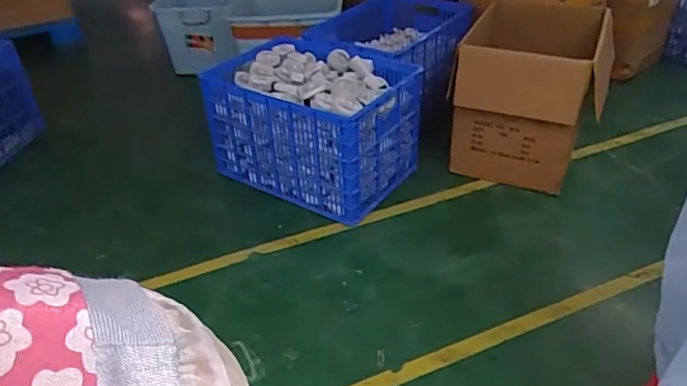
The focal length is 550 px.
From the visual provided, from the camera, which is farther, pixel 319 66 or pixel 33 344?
pixel 319 66

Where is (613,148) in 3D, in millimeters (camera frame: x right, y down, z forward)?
(1078, -178, 2192)

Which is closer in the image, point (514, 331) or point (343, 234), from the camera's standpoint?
point (514, 331)

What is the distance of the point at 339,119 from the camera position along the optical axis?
5.256ft

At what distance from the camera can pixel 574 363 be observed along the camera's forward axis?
131.9 cm

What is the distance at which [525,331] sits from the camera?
142.9cm

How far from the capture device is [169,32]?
275.2 centimetres

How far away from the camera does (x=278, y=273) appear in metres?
1.678

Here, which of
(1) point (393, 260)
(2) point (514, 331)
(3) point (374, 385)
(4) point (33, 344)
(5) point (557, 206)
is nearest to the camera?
(4) point (33, 344)

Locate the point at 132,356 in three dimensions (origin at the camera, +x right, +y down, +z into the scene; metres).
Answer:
(-0.071, 0.055, 0.186)

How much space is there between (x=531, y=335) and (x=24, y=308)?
1405 mm

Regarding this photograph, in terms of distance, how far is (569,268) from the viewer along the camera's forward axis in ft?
5.287

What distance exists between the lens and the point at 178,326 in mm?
200

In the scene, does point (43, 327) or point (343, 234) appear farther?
point (343, 234)

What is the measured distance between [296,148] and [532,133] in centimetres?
77.7

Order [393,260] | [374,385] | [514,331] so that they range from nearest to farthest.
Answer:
[374,385] → [514,331] → [393,260]

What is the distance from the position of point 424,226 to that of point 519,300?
0.409 metres

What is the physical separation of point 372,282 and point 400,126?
1.819 feet

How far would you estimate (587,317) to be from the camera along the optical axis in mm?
1444

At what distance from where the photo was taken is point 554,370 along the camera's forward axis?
131.1cm

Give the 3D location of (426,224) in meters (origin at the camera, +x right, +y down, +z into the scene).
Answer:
(0.276, 0.103, 1.815)

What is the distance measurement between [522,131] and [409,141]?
1.253ft

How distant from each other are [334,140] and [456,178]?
1.979 ft
